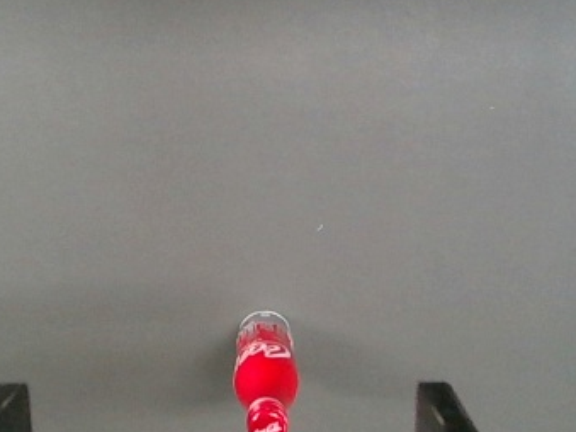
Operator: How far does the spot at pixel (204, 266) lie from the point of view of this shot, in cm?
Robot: around 63.3 cm
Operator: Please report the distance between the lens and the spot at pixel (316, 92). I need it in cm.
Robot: around 61.4 cm
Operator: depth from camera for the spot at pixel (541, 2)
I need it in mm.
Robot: around 606 mm
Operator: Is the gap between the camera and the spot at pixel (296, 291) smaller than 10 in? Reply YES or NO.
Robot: NO
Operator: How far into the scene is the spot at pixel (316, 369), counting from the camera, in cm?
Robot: around 65.5 cm
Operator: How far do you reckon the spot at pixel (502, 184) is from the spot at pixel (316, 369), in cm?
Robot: around 24.5 cm
